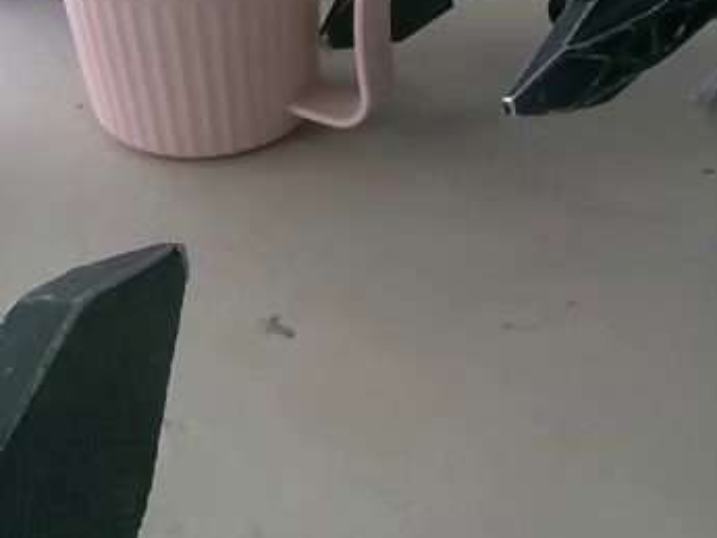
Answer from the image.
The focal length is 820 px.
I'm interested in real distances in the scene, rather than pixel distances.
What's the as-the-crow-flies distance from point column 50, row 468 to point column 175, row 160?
20.0 cm
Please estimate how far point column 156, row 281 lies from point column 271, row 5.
16.5 cm
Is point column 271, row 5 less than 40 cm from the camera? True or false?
true
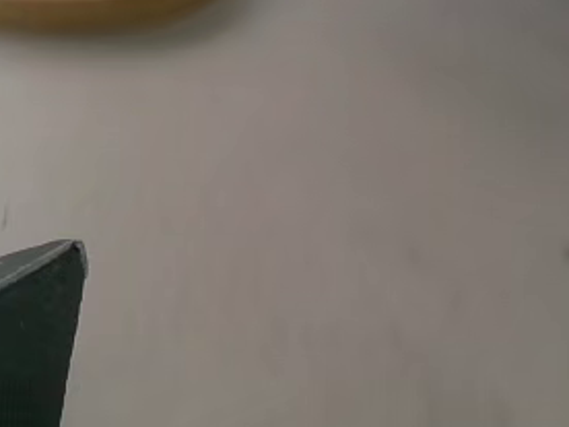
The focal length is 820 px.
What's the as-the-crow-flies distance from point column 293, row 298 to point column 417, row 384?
3.6 cm
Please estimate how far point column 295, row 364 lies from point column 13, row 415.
10.3 cm
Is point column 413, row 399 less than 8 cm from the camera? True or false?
false
